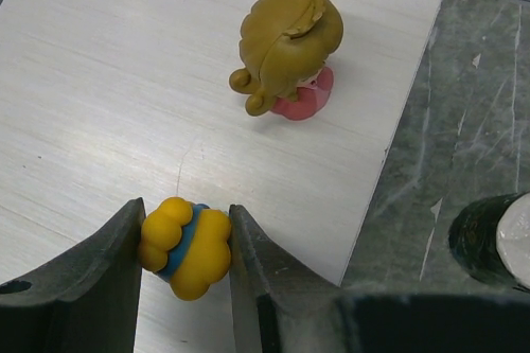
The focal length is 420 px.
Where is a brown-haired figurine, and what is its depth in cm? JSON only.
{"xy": [290, 31], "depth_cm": 12.6}
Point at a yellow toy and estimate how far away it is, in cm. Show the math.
Pixel: (184, 235)
Edges: (152, 213), (224, 275)
Size in the image = sqrt((224 - 152)**2 + (275 - 213)**2) = 95 px
Physical size ~ 2.9 cm
Depth = focal length * physical size / size in the image = 420 * 2.9 / 95 = 12.8 cm
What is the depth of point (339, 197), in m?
0.169
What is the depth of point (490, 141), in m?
0.496
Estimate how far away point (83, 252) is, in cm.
9.6
